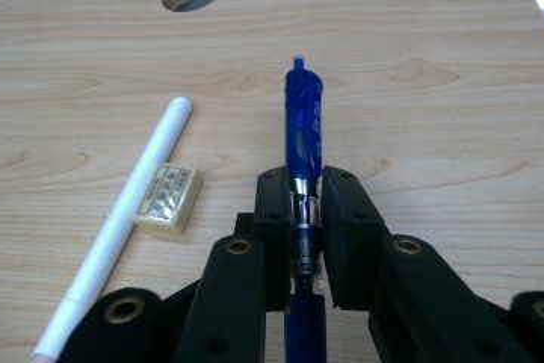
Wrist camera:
(1) What is the longest measurement of the small eraser? Report lengths in centimeters. Roughly is fine.
Solution: 3
(2) I need the width of the small eraser. Report lengths in centimeters. Roughly is fine.
Solution: 2
(3) Depth-wise, which is further back, the white pen seen at (x=114, y=223) or the blue pen seen at (x=302, y=124)?
Solution: white pen
(4) Give me the depth of the small eraser. Report lengths in centimeters. Roughly is fine.
Solution: 16
